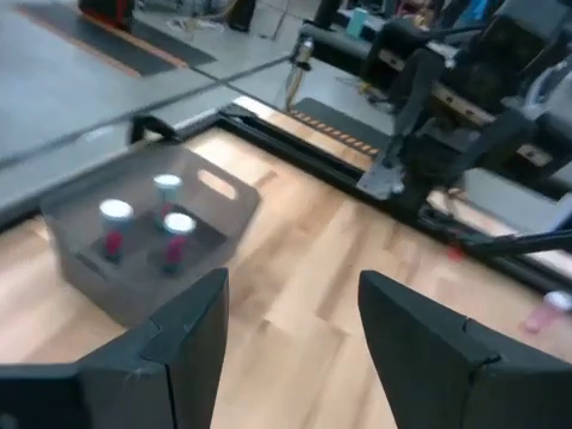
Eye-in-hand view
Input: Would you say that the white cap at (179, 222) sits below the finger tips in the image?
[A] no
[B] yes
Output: A
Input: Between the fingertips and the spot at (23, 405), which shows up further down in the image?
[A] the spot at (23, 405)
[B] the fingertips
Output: A
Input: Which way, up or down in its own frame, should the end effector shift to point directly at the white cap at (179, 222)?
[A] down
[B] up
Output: A
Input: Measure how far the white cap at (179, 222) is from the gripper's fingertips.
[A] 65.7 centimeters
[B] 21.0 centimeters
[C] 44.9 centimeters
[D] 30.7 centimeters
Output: D
